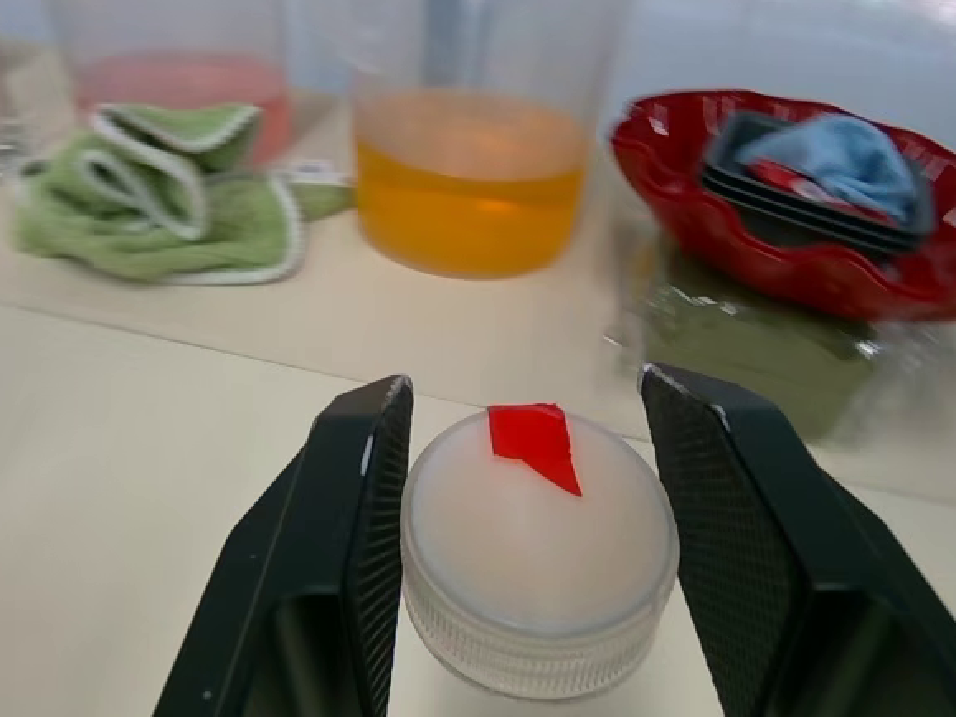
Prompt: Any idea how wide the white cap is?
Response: 0.032m

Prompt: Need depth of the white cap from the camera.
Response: 0.075m

